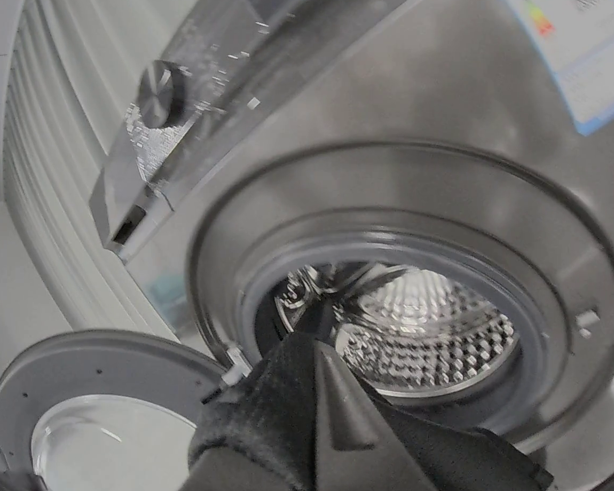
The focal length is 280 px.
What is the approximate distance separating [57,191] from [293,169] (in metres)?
2.18

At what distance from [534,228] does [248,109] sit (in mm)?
211

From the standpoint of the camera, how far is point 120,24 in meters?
0.73

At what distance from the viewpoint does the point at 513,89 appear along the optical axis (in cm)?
11.3

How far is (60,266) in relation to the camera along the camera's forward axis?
208.2 centimetres

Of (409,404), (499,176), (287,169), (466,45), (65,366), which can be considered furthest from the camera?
(409,404)

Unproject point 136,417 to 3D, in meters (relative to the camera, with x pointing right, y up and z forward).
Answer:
(-0.211, -0.228, 0.296)

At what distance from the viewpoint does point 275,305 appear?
1.235 feet

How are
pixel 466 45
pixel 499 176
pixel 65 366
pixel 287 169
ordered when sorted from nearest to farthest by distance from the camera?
1. pixel 466 45
2. pixel 499 176
3. pixel 287 169
4. pixel 65 366

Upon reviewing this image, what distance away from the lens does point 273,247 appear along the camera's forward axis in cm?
24.9

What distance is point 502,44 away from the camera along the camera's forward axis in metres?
0.10

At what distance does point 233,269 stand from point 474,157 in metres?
0.24

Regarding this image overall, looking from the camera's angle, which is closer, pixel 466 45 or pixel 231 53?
pixel 466 45

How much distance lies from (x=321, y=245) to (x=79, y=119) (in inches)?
61.49

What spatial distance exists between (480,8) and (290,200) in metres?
0.18

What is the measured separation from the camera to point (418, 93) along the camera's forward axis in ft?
0.44

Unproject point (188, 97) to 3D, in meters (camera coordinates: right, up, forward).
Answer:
(-0.094, 0.114, 0.187)

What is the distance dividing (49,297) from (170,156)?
13.266 ft

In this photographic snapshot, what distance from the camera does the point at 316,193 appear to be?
204 millimetres

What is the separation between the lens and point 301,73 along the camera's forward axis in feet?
0.50

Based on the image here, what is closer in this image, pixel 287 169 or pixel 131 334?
pixel 287 169

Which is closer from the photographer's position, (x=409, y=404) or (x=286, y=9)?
(x=286, y=9)

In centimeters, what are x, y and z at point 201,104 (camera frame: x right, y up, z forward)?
(-8.0, 10.4, 18.3)
